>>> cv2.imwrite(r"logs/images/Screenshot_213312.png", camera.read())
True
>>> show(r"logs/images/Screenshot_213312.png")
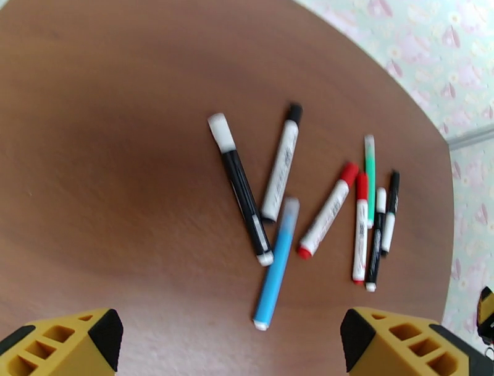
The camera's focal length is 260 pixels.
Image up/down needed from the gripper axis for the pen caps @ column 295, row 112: up
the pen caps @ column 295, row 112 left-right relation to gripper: right
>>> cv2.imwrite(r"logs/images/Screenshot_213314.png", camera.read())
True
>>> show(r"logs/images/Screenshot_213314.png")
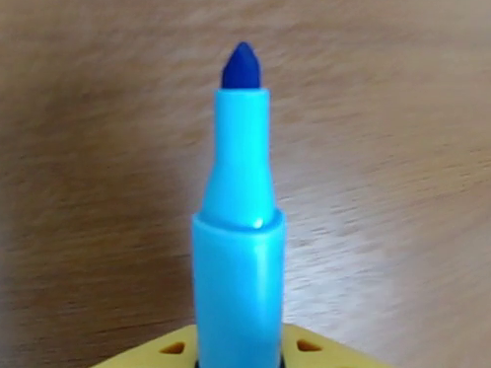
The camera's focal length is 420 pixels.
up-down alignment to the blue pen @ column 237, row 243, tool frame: 4.6 centimetres up
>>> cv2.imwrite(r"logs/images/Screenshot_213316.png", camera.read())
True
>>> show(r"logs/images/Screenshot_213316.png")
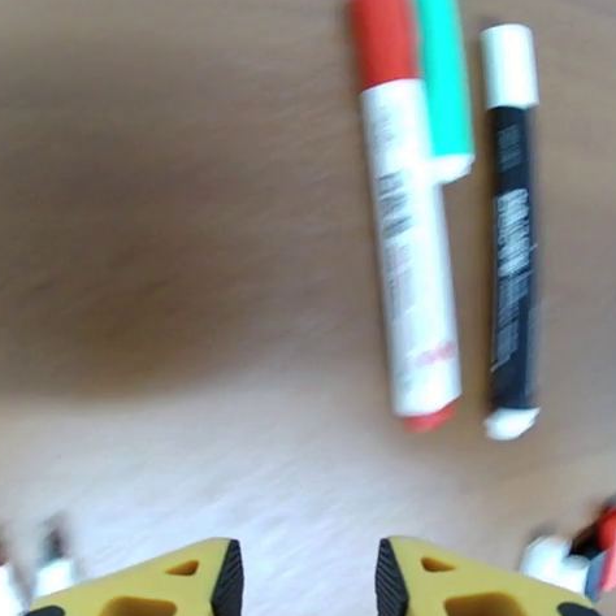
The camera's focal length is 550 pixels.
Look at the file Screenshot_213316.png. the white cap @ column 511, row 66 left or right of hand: right
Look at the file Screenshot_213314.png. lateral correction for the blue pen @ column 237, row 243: 0.4 centimetres left
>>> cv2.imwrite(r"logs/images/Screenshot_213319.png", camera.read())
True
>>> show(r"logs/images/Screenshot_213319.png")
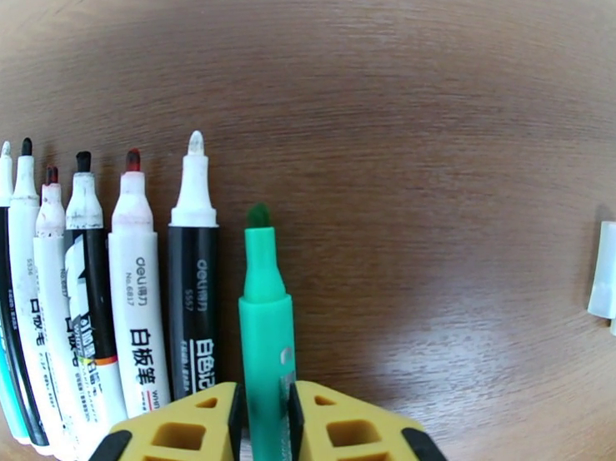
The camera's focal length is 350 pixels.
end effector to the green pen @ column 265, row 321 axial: 0.7 centimetres
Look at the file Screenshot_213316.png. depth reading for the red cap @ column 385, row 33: 15.6 centimetres
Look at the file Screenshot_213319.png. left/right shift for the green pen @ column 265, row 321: 0.3 centimetres left
